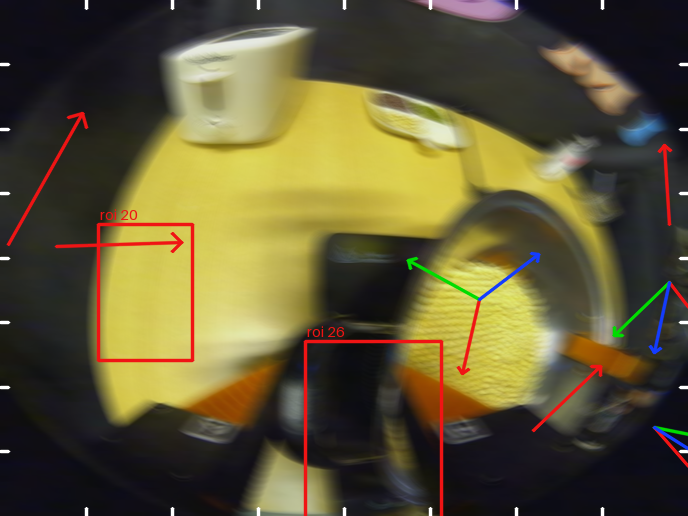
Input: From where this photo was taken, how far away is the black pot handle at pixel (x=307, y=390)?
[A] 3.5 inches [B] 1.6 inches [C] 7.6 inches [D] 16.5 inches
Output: A
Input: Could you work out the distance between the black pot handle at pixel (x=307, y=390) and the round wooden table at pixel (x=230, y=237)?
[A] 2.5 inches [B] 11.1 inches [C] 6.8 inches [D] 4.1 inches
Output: C
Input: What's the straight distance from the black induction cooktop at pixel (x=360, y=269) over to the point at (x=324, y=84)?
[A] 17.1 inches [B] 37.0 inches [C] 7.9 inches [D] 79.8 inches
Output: A
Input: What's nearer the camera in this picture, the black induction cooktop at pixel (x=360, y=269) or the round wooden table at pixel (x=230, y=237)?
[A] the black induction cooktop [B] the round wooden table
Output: A
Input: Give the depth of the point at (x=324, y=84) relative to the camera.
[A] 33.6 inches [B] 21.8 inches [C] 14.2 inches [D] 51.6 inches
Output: C
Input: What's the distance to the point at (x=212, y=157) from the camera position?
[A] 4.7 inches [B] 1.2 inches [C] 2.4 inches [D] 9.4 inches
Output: D
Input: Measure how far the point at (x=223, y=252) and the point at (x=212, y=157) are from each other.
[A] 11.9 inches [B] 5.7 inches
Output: B
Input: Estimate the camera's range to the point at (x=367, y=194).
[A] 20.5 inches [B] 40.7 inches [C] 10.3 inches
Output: C
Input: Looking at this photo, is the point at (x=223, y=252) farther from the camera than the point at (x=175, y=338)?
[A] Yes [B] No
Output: A
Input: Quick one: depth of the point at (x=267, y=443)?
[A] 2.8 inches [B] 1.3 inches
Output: A
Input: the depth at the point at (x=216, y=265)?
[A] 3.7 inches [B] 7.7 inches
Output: B
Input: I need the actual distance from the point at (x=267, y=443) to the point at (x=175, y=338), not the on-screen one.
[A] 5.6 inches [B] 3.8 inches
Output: A
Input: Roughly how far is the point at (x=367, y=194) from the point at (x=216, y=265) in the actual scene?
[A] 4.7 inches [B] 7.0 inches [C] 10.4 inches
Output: B
